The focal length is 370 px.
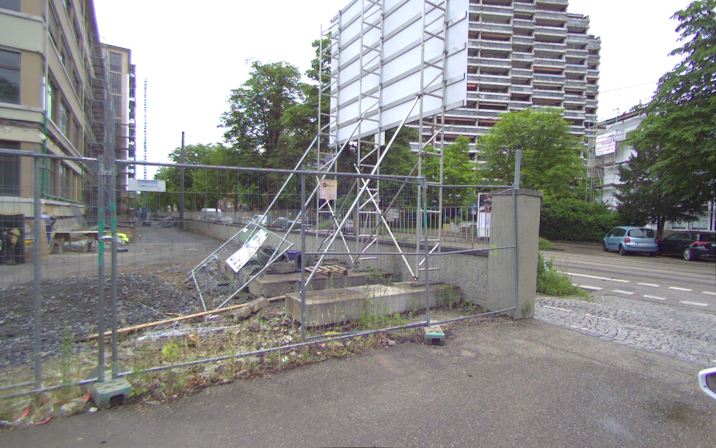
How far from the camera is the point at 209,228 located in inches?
1059

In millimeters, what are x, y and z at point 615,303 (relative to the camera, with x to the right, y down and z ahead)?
(5314, 1530, 7644)

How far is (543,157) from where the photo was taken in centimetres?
2695

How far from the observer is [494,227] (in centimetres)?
593

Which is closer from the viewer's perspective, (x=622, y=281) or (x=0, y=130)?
(x=622, y=281)

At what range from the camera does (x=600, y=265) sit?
13586 mm

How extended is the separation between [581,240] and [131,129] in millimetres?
75539

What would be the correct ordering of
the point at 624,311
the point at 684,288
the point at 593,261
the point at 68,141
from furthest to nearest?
the point at 68,141 → the point at 593,261 → the point at 684,288 → the point at 624,311

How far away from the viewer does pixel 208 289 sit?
7.00m

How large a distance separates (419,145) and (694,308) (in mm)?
6694

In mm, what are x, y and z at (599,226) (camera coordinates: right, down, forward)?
(19125, 3, 29362)

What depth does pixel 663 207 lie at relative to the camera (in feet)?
78.3

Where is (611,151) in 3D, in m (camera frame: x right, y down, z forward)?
(25.09, -7.18, 36.73)

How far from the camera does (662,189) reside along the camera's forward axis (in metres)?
24.0

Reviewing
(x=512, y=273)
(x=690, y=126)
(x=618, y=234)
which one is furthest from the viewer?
(x=618, y=234)

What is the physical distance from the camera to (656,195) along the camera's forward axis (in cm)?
2494

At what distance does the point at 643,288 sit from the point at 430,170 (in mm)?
42412

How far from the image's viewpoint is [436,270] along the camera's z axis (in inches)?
280

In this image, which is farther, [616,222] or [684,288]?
[616,222]

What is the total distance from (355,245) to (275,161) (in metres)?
17.7

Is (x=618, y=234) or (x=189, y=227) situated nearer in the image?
(x=618, y=234)

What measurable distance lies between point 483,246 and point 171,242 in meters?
18.6

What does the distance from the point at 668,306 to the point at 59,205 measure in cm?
3066
